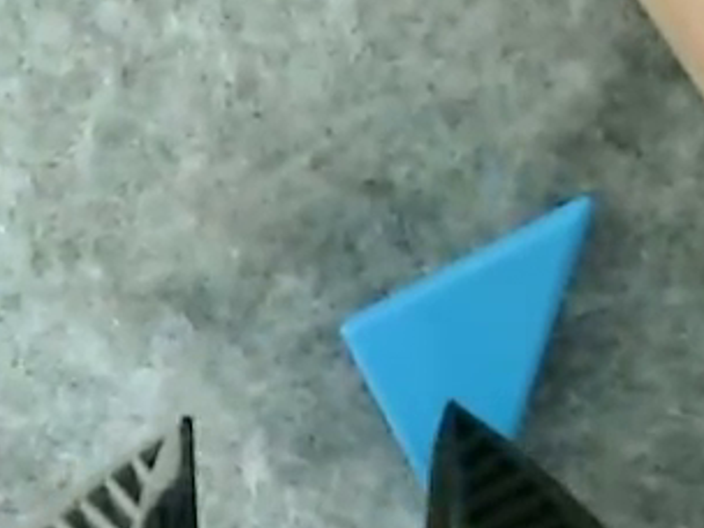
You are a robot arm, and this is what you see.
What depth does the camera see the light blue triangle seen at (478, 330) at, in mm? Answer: 131 millimeters.
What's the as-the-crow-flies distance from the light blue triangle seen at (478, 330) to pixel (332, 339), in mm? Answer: 22 millimeters.
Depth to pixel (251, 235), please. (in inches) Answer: 5.6 inches.
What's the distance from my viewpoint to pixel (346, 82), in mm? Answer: 141 millimeters.
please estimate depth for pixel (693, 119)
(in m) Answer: 0.135 meters.
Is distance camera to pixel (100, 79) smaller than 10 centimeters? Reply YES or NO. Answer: NO.
